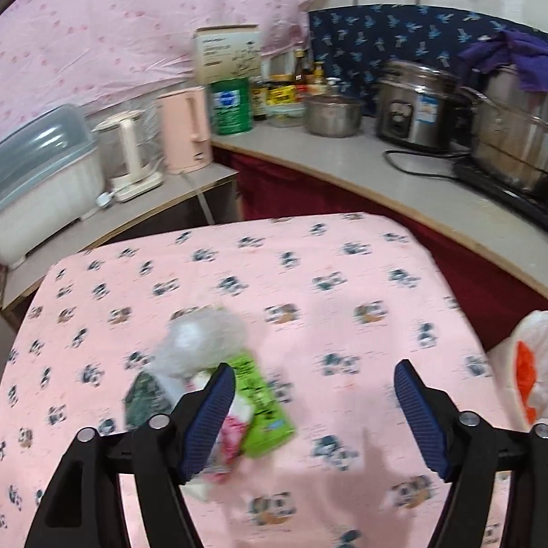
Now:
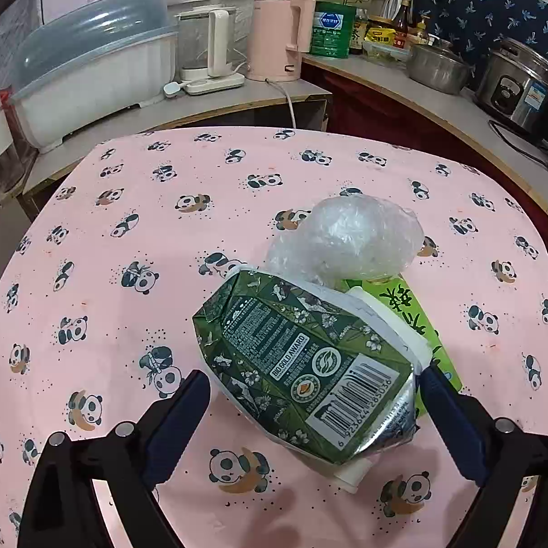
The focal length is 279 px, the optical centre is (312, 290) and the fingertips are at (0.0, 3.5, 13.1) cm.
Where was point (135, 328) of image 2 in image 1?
[93, 409]
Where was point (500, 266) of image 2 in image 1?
[367, 308]
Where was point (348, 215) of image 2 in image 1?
[188, 328]
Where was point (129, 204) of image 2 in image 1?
[80, 320]
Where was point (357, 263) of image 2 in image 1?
[199, 358]
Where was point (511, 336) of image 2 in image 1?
[375, 371]
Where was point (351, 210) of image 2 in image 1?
[191, 324]
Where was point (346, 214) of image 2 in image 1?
[187, 327]
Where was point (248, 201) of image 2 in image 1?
[154, 308]
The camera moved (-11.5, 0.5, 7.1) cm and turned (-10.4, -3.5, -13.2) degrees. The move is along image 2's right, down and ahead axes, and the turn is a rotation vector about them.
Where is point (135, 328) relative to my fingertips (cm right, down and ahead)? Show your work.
In image 1: (93, 409)
Lens distortion: too large to triangulate
Estimated depth ≈ 16.8 cm
Right of the camera ≈ -12.6 cm
Down from the camera ≈ 2.7 cm
From the fingertips = (right, down, depth) − fingertips = (-12.6, 2.7, 16.8) − (0.0, 3.5, 13.1) = (-12.6, -0.8, 3.7) cm
Between the fingers? no
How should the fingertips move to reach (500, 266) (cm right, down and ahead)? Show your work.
In image 1: (367, 308)
Lens distortion: too large to triangulate
Estimated depth ≈ 24.4 cm
Right of the camera ≈ 19.7 cm
Down from the camera ≈ -2.6 cm
From the fingertips = (right, down, depth) − fingertips = (19.7, -2.6, 24.4) − (0.0, 3.5, 13.1) = (19.7, -6.1, 11.3) cm
Between the fingers? no
